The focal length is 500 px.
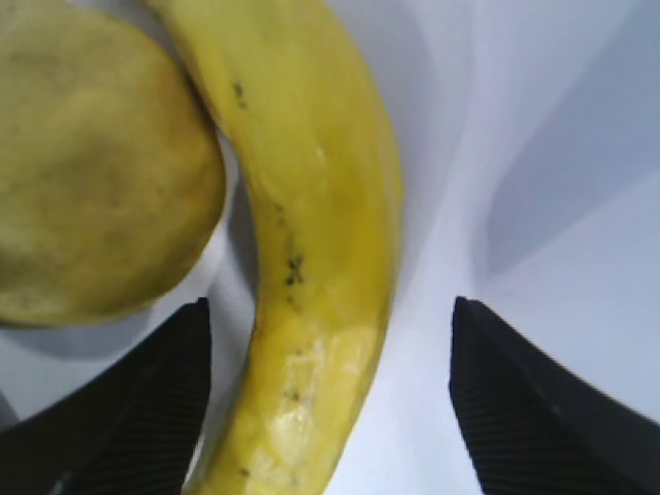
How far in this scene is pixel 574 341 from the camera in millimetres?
145

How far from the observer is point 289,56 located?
0.321 feet

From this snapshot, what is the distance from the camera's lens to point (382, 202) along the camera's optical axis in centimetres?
10.7

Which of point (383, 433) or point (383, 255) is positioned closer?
point (383, 255)

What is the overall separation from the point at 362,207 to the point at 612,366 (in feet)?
0.313

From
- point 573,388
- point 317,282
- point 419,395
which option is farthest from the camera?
point 419,395

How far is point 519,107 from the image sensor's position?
124 millimetres

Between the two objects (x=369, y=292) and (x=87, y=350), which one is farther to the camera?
(x=87, y=350)

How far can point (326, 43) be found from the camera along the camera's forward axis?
101mm

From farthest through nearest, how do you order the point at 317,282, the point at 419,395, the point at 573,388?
the point at 419,395 → the point at 317,282 → the point at 573,388

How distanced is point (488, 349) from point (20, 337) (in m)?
0.156

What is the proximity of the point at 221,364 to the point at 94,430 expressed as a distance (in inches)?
3.85

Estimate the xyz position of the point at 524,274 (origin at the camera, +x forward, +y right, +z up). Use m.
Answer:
(0.140, 0.053, -0.013)

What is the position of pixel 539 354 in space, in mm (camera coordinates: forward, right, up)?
(92, 38, -23)

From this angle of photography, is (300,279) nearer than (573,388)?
No

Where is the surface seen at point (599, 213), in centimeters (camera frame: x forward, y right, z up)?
(13.1, 6.9, 0.4)

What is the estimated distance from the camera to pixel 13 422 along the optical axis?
0.189 meters

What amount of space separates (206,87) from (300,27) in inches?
0.89

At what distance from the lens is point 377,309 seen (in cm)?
11.2

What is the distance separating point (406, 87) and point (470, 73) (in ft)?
0.050

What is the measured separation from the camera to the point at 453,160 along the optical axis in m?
0.131

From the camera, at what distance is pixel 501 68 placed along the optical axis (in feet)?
0.398
